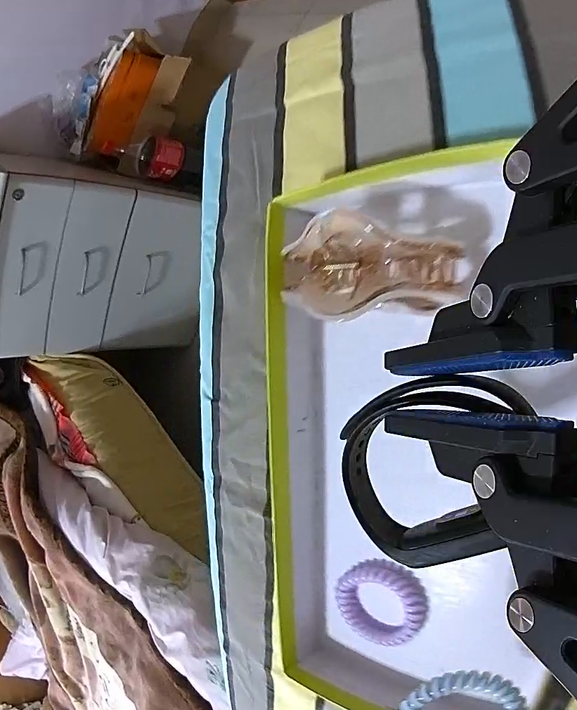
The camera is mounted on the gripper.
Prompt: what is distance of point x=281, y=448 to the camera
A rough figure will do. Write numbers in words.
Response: nine inches

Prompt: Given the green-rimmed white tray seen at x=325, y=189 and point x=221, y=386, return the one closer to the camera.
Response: the green-rimmed white tray seen at x=325, y=189

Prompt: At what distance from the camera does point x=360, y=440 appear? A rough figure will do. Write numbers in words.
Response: five inches

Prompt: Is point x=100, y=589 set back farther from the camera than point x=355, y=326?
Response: yes

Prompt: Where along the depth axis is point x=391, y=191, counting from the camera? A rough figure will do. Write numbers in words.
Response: eight inches

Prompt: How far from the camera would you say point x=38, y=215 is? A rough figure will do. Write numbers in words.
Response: twenty-seven inches

